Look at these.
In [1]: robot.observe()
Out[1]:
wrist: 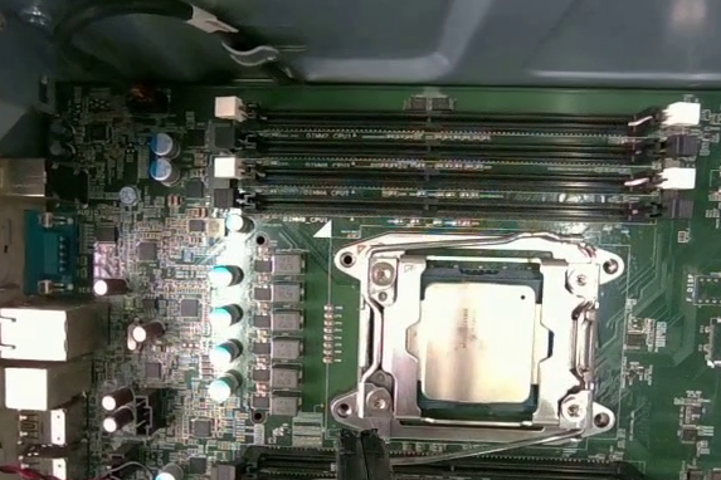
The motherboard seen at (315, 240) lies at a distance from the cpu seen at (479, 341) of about 6.9 cm.
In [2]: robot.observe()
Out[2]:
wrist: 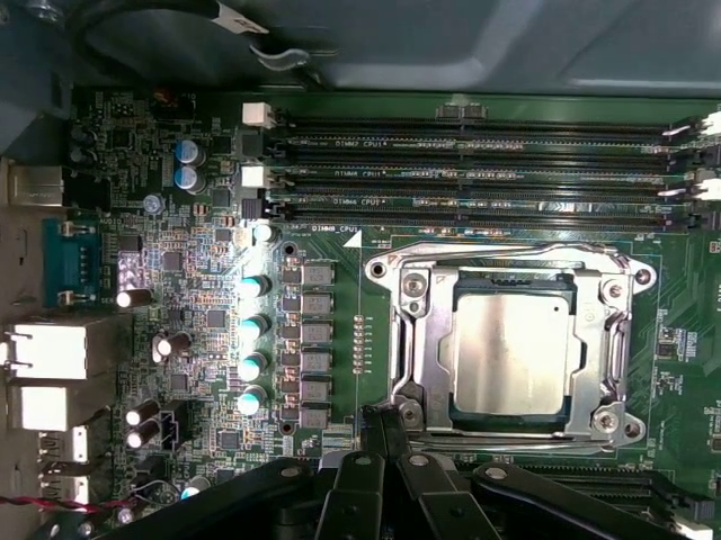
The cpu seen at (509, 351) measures 4.0 cm across.
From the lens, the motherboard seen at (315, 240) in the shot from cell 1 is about 18.5 cm away.
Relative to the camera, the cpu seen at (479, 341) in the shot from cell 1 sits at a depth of 17.6 cm.
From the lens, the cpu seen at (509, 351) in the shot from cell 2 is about 15.5 cm away.
